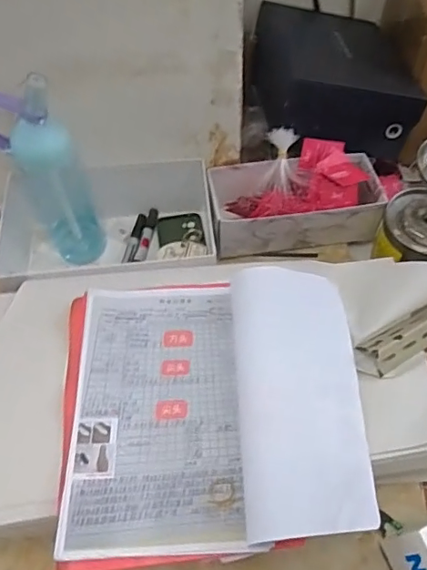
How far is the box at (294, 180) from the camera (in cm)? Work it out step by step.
Edge pixels: (210, 193), (385, 193)
Real span ≈ 28.8 cm
Span in the image = 385 - 210 = 175 px
Focal length ≈ 510 px
Distance from the camera = focal length * real span / span in the image = 510 * 28.8 / 175 = 83.9 cm
